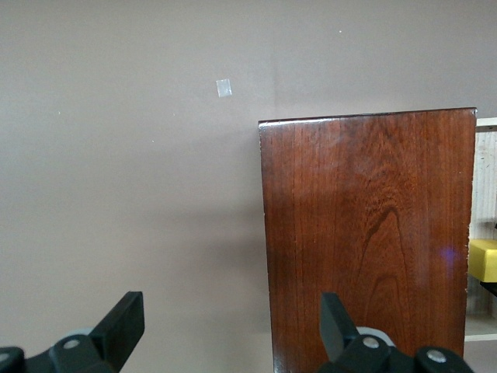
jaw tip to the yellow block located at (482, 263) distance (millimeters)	409
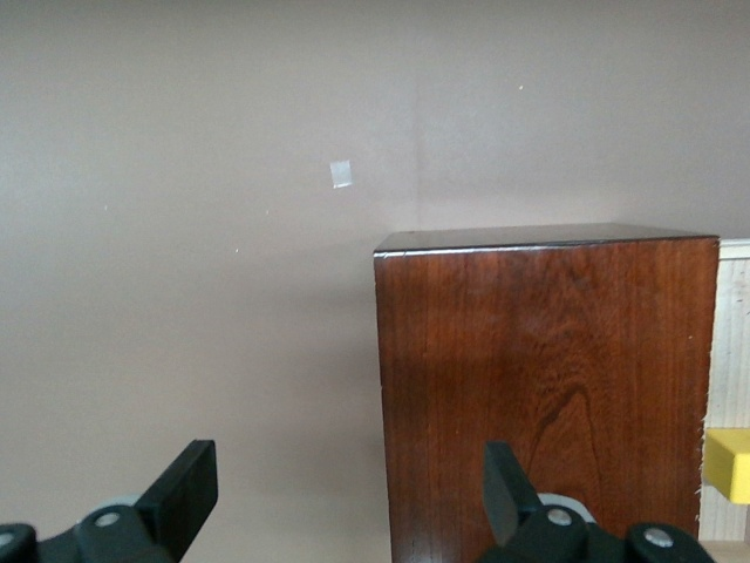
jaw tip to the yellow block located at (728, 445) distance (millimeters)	408
